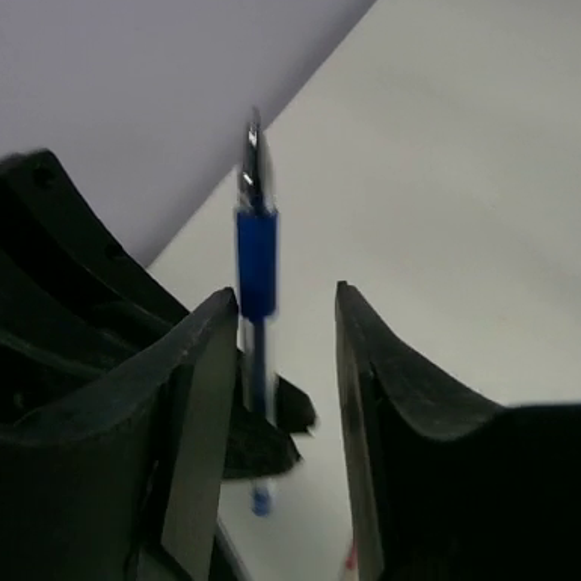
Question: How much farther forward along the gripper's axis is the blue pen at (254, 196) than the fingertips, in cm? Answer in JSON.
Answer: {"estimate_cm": 1.4}

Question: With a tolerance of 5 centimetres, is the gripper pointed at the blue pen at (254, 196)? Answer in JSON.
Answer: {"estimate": true}

